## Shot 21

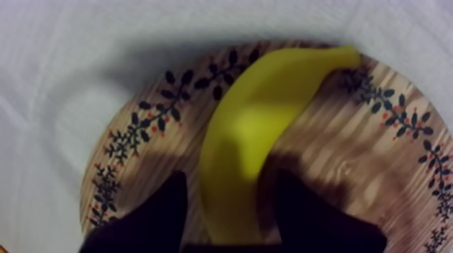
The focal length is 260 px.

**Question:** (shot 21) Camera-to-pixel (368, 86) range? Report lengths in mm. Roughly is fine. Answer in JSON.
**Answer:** {"answer_mm": 142}

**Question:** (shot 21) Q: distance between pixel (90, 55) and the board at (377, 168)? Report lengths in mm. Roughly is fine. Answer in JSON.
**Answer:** {"answer_mm": 225}

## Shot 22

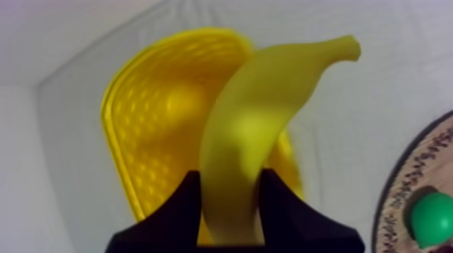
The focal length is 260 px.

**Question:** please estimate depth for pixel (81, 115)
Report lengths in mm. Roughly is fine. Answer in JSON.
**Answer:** {"answer_mm": 416}

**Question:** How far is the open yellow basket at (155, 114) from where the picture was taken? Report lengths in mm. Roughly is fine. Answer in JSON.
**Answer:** {"answer_mm": 339}

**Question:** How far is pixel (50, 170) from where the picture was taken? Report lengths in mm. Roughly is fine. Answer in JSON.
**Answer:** {"answer_mm": 456}

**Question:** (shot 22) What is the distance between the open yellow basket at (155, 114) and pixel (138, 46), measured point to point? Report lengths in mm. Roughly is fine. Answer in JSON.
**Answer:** {"answer_mm": 121}

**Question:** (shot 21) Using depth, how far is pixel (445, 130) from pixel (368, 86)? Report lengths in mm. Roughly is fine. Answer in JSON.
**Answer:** {"answer_mm": 73}

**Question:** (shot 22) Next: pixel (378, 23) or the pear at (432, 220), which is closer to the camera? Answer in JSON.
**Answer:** {"answer": "pear at (432, 220)"}

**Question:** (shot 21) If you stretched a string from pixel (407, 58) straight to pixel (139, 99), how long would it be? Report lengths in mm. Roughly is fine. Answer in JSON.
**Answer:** {"answer_mm": 189}

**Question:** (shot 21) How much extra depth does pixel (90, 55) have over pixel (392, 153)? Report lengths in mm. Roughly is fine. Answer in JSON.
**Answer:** {"answer_mm": 23}

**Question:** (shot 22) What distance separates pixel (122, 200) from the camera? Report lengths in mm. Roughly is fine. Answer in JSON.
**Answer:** {"answer_mm": 400}

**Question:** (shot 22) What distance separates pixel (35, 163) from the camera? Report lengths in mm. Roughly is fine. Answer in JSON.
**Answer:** {"answer_mm": 471}

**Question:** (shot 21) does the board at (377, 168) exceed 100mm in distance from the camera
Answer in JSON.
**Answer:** {"answer": true}

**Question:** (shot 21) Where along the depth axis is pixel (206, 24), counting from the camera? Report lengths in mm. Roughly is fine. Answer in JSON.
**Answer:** {"answer_mm": 163}

